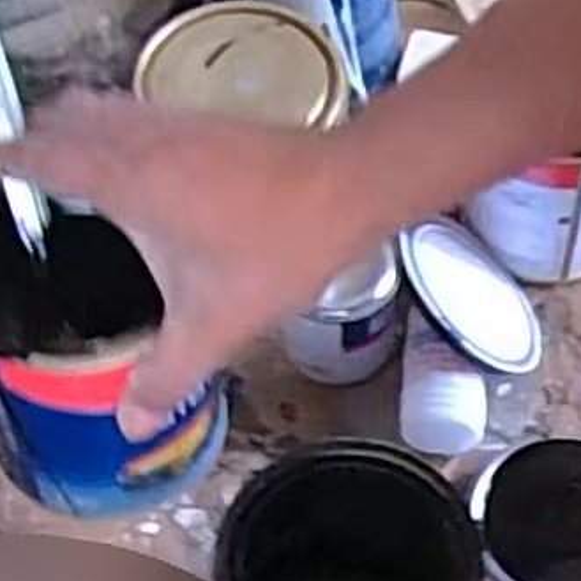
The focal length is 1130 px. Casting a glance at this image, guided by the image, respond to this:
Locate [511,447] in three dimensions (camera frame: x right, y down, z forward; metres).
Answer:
(0.120, 0.085, 0.603)

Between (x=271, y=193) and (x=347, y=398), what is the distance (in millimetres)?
242

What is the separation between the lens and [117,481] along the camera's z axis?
0.483 metres

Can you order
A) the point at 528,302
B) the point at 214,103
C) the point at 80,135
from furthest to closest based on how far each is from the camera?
the point at 528,302, the point at 214,103, the point at 80,135

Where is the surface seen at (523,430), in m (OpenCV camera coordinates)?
(0.128, 0.076, 0.610)

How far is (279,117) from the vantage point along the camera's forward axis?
23.13 inches

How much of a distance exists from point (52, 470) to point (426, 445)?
0.213 m

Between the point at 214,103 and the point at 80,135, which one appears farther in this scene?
the point at 214,103

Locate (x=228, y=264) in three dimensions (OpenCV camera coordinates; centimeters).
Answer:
(-2.2, -0.9, 40.7)

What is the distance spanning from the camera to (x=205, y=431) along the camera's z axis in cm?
50.0

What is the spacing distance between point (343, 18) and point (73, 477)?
32.3cm

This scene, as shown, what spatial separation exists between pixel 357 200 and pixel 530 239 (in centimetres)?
25.2

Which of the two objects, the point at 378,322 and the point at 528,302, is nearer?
the point at 378,322

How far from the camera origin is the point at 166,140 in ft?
1.382

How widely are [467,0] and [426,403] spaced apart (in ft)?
0.688

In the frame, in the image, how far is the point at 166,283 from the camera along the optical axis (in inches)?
16.18

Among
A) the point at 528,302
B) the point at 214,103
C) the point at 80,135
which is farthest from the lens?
the point at 528,302

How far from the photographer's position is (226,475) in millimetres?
608

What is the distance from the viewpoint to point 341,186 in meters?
0.406

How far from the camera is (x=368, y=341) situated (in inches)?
23.42

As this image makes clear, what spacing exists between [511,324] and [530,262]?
39 mm

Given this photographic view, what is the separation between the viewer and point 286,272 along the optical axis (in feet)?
1.351
